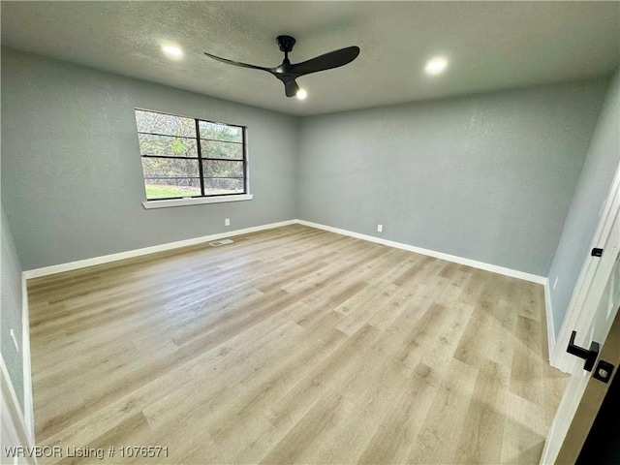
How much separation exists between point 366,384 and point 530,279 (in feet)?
9.71

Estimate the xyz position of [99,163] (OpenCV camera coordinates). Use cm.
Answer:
(-265, -87, 301)

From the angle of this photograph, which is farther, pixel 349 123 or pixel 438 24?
pixel 349 123

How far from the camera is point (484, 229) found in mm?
3361

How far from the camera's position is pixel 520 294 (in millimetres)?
2764

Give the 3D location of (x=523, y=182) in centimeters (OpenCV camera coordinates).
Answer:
(267, -62, 300)

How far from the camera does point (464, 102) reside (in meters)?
3.28

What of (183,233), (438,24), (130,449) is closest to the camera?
(130,449)

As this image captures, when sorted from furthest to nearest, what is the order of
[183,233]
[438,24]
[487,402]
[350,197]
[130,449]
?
[350,197] > [183,233] > [438,24] > [487,402] > [130,449]

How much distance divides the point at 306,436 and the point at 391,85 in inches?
140

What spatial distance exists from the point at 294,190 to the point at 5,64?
13.9ft

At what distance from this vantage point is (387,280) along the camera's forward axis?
2996 mm

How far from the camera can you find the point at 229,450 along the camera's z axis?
116cm

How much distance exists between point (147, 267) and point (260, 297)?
5.68 feet

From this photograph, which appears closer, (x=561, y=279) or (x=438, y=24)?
(x=438, y=24)

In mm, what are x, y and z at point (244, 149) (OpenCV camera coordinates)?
(-1242, -1573, 4559)

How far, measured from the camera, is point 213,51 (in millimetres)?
2289

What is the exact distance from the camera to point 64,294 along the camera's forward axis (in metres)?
2.46

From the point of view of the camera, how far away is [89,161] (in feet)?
9.67

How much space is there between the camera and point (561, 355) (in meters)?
1.70

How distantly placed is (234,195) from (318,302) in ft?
9.59

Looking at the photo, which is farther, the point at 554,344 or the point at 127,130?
the point at 127,130

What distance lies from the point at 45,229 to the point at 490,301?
5.07 metres
